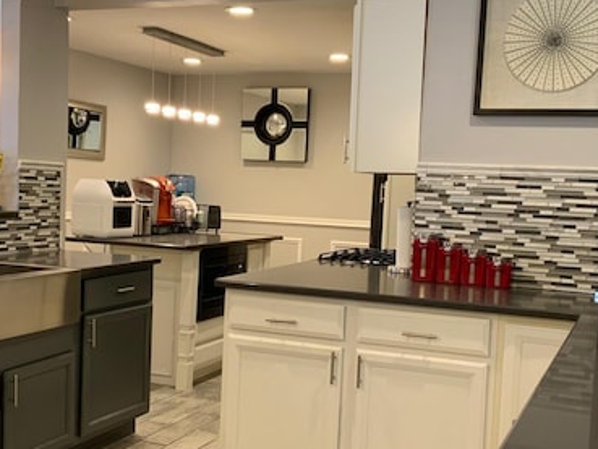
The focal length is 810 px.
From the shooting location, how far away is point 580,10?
3115 millimetres

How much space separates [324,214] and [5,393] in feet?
15.9

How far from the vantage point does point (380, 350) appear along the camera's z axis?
283 centimetres

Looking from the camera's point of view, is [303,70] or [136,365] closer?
[136,365]

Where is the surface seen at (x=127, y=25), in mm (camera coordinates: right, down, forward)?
(-1156, -1338, 5471)

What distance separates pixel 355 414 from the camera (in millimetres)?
2869

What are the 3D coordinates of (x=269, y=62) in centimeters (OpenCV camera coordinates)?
(-25, -138, 698)

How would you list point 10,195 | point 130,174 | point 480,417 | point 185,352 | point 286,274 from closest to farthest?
point 480,417
point 286,274
point 10,195
point 185,352
point 130,174

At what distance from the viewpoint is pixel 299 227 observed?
7.60m

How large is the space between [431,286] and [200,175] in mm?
5105

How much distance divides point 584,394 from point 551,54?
200 centimetres

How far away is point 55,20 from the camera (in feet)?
13.2

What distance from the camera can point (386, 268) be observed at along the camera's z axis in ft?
11.7

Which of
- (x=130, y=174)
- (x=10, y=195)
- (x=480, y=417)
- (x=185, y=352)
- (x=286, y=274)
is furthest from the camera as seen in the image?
(x=130, y=174)

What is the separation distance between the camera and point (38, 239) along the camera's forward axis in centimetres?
396

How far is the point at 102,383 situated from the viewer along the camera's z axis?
3463mm

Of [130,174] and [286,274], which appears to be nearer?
[286,274]

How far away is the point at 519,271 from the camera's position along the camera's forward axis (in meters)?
3.26

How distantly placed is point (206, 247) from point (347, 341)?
6.68 ft

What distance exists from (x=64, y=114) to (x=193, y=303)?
1303 mm

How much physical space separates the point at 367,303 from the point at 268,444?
668 mm

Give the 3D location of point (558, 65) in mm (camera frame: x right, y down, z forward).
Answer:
(988, -604, 3149)

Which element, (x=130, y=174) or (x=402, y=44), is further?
(x=130, y=174)
